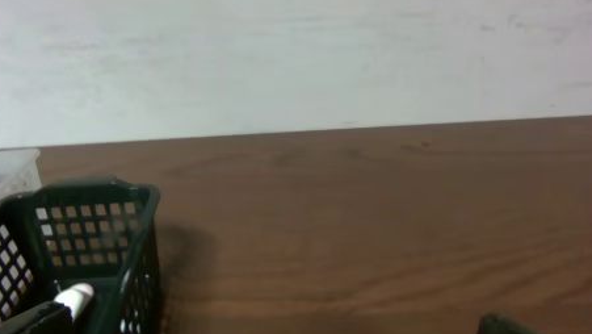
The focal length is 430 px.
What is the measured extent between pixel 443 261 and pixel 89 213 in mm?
297

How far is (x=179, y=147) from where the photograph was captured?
589 mm

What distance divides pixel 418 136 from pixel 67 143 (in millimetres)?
503

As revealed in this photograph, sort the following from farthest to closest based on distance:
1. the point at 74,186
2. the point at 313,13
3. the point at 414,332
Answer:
the point at 313,13 > the point at 74,186 > the point at 414,332

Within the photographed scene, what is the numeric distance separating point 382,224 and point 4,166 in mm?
364

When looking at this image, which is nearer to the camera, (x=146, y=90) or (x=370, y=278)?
(x=370, y=278)

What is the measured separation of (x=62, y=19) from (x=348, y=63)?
1.218 ft

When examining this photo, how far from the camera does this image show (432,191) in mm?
466

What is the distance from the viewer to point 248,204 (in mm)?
456

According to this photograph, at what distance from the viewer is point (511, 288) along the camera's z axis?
13.23 inches

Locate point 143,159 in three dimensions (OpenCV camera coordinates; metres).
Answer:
(-0.204, -0.010, 0.560)

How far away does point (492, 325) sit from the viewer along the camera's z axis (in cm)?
8.9

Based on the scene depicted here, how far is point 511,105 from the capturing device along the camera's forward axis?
2.040ft

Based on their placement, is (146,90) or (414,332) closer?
(414,332)

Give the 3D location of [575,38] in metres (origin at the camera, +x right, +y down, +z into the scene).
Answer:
(0.363, -0.166, 0.581)

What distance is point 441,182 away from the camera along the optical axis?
482mm

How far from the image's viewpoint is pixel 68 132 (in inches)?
23.65
